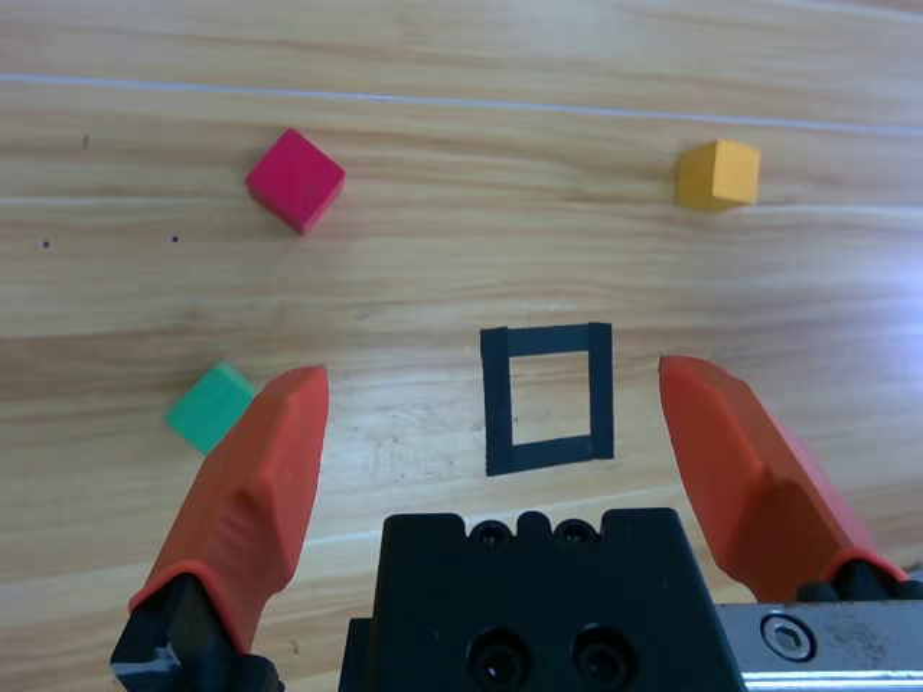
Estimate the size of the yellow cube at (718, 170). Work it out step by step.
Real size ~ 4.9 cm
Endpoints: (718, 140), (718, 209)
Size in the image = 209 - 140 = 69 px
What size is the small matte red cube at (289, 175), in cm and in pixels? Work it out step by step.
Real size ~ 4.3 cm
Endpoints: (264, 155), (327, 206)
Size in the image = sqrt((327 - 264)**2 + (206 - 155)**2) = 81 px
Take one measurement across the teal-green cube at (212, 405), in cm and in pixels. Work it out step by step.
Real size ~ 4.4 cm
Endpoints: (184, 437), (240, 375)
Size in the image = sqrt((240 - 184)**2 + (437 - 375)**2) = 84 px
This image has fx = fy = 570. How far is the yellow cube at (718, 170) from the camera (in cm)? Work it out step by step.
Depth = focal length * real size / size in the image = 570 * 4.9 / 69 = 40.5 cm
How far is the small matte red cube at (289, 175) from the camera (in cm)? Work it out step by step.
Depth = focal length * real size / size in the image = 570 * 4.3 / 81 = 30.3 cm
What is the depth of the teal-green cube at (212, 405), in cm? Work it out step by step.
Depth = focal length * real size / size in the image = 570 * 4.4 / 84 = 29.9 cm
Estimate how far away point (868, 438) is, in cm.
50.0
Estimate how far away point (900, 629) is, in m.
0.068
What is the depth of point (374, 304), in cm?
37.1
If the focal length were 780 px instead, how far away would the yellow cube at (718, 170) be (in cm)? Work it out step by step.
Depth = focal length * real size / size in the image = 780 * 4.9 / 69 = 55.4 cm
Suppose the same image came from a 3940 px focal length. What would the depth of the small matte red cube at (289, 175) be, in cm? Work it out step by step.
Depth = focal length * real size / size in the image = 3940 * 4.3 / 81 = 209.2 cm
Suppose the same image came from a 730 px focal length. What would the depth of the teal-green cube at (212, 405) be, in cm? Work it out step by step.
Depth = focal length * real size / size in the image = 730 * 4.4 / 84 = 38.2 cm
